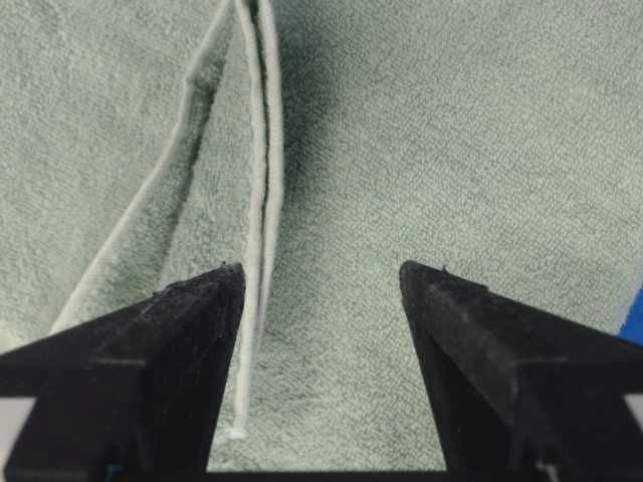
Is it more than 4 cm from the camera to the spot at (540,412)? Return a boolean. True
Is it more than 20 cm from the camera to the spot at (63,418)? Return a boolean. False
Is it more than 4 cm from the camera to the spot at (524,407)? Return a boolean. True
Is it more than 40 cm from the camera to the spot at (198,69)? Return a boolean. False
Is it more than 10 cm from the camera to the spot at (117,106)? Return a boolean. True
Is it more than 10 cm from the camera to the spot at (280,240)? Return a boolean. True
